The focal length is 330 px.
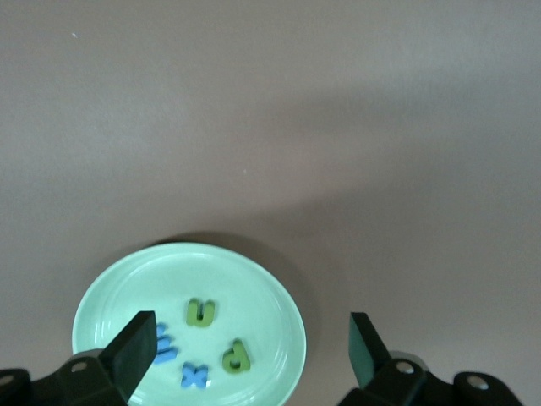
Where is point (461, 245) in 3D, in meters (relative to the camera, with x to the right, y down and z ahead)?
(0.176, 0.037, 0.304)

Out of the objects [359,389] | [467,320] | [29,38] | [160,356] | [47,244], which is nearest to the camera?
[359,389]

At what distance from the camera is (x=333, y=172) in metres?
0.28

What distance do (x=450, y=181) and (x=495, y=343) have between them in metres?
0.18

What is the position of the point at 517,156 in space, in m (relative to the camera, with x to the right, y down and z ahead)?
(0.216, -0.044, 0.287)

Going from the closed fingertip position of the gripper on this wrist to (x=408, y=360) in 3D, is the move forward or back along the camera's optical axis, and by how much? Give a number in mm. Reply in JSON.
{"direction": "back", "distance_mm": 57}

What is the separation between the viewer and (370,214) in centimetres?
29.1

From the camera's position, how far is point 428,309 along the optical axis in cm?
31.9

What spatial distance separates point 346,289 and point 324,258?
0.129 ft

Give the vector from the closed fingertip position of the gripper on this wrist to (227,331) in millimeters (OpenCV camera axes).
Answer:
(-32, 54, 141)

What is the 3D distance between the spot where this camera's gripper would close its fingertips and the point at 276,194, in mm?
138

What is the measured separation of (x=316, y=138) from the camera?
271 millimetres

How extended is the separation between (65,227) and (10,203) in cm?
4.7

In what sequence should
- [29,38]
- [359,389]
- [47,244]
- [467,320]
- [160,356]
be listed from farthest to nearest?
[467,320]
[160,356]
[47,244]
[29,38]
[359,389]

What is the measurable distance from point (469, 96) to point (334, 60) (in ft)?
0.39

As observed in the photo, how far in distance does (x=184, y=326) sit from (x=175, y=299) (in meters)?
0.03

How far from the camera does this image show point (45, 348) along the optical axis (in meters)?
0.30

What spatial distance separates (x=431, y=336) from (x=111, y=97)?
0.36 meters

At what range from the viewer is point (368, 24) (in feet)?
0.83

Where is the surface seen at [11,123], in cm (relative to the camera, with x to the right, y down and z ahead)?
(-20.5, -6.5, 25.4)

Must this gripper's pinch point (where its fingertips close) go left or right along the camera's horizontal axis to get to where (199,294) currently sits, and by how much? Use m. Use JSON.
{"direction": "left", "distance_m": 0.056}

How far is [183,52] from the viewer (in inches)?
9.82

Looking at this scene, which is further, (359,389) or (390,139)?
(390,139)

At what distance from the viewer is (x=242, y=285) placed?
294 mm

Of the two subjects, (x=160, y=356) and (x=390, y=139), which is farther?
(x=160, y=356)

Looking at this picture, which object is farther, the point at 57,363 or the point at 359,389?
the point at 57,363

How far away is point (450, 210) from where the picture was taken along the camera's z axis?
295mm
